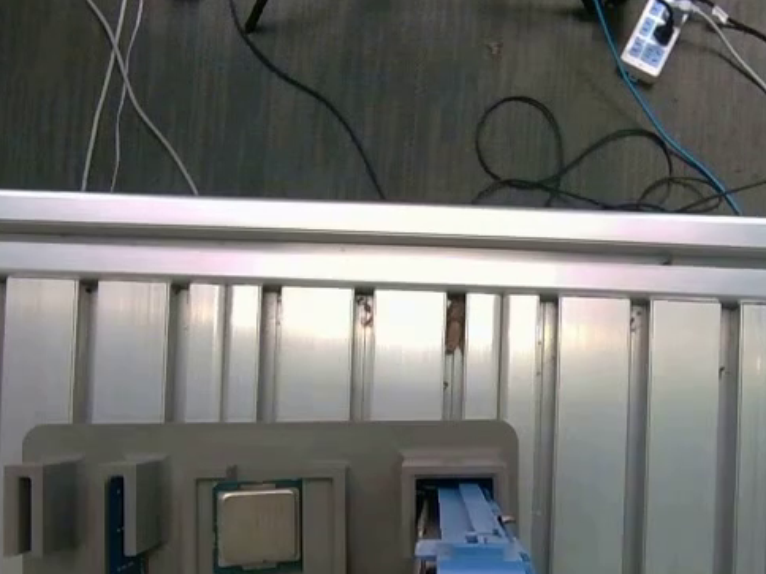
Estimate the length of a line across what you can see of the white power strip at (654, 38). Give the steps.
Actual size ≈ 7.6 cm
Edges: (634, 29), (673, 47)
Size in the image = √((673 - 634)² + (47 - 29)²) = 43 px
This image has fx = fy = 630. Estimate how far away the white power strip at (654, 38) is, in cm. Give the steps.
Depth = focal length · actual size / size in the image = 630 · 7.6 / 43 = 111.3 cm
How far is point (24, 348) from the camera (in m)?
0.27
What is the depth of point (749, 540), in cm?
27.2
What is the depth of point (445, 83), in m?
1.12
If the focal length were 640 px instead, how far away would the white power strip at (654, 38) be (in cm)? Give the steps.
Depth = focal length · actual size / size in the image = 640 · 7.6 / 43 = 113.1 cm
